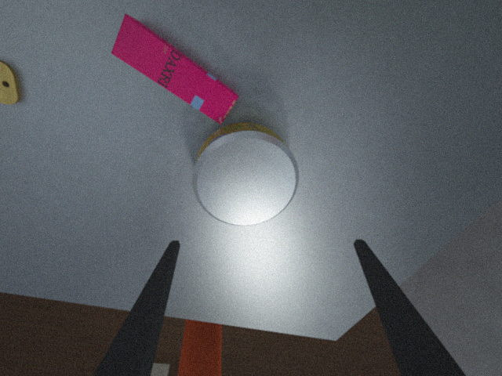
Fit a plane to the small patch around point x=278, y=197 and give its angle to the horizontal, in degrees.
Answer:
Roughly 0 degrees.
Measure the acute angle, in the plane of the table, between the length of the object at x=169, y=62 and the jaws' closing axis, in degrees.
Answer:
Roughly 35 degrees.
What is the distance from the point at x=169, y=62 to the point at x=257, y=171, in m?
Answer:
Roughly 0.09 m.
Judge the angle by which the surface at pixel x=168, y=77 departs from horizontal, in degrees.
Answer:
Roughly 0 degrees.
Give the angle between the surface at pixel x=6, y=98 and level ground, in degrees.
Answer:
Roughly 0 degrees.
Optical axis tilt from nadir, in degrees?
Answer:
Roughly 30 degrees.
